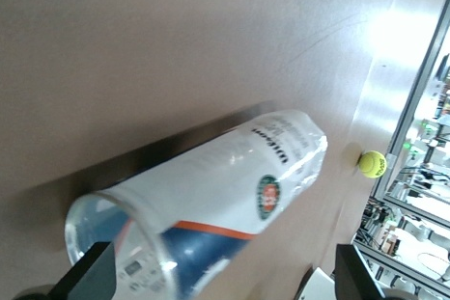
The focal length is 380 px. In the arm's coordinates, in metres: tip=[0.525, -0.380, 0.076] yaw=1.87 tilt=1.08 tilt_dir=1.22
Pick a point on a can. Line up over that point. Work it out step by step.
Can: pixel (180, 218)
Going straight down, the gripper lands at: (164, 229)
Error right in the picture ≈ 0.011 m
Error up in the picture ≈ -0.004 m
Picture right, in the arm's axes = (cos(yaw), sin(yaw)) = (cos(1.87), sin(1.87)) = (-0.295, 0.956)
Picture up, in the arm's axes = (-sin(yaw), cos(yaw)) = (-0.956, -0.295)
Move = error right × picture right + error up × picture up = 0.011 × (-0.295, 0.956) + (-0.004) × (-0.956, -0.295) = (0.001, 0.012) m
Goal = tip + move = (0.525, -0.380) + (0.001, 0.012) = (0.526, -0.368) m
Length of the move = √(0.001² + 0.012²) = 0.012 m
Already lined up (within 0.02 m)? 0.012 < 0.02, so yes
